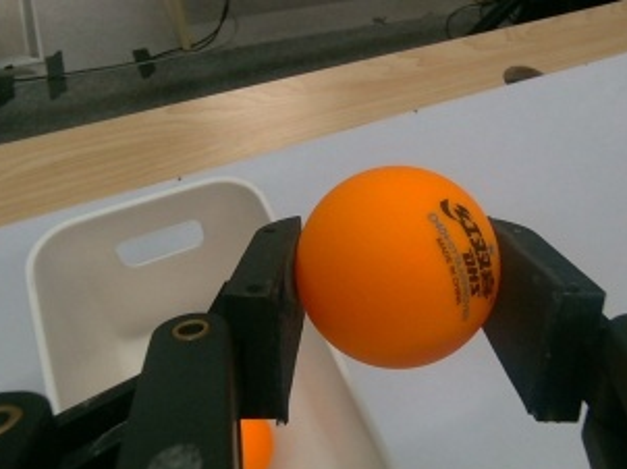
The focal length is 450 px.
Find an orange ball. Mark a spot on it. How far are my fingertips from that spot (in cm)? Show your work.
Where the fingertips would meet: pixel (384, 257), depth ~ 11.2 cm
Orange ball: pixel (397, 258), depth ~ 8.2 cm
Forward = object depth - fingertip depth = 8.2 - 11.2 = -3.0 cm
Right of the fingertips ~ 0.0 cm
Down from the fingertips ~ 0.0 cm
Distance = sqrt(forward**2 + right**2 + down**2) = sqrt((-3.0)**2 + 0.0**2 + 0.0**2) = 3.0 cm
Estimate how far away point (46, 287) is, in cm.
18.0
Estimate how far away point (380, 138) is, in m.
0.37
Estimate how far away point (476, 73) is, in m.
0.46
